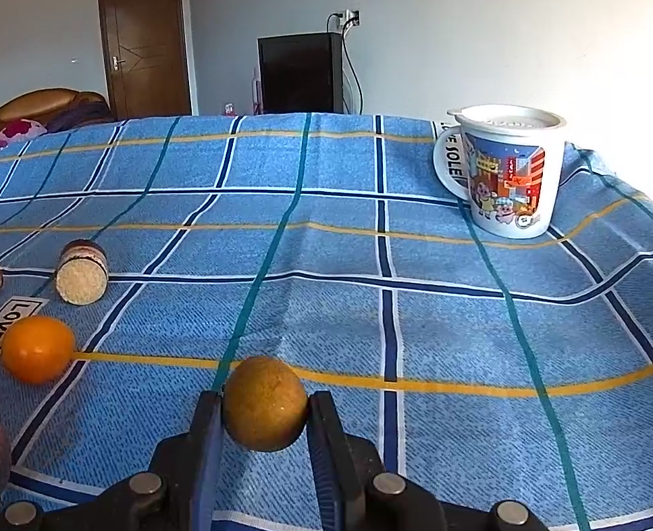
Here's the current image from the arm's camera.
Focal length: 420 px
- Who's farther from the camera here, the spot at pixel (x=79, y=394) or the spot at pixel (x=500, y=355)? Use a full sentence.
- Checking the spot at pixel (x=79, y=394) against the spot at pixel (x=500, y=355), the farther from the camera turns out to be the spot at pixel (x=500, y=355).
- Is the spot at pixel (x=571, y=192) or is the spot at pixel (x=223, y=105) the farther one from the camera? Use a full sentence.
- From the camera's viewpoint, the farther of the spot at pixel (x=571, y=192) and the spot at pixel (x=223, y=105) is the spot at pixel (x=223, y=105).
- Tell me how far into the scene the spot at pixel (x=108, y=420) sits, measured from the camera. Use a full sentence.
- The camera sees the spot at pixel (x=108, y=420) at a depth of 0.150 m.
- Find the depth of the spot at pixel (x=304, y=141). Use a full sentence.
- The distance between the lens and the spot at pixel (x=304, y=141) is 0.419 m.
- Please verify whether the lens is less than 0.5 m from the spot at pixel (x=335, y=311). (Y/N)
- Y
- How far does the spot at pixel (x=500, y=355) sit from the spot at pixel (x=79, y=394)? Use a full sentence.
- Measured in 3D, the distance from the spot at pixel (x=79, y=394) to the spot at pixel (x=500, y=355) is 0.210 m.
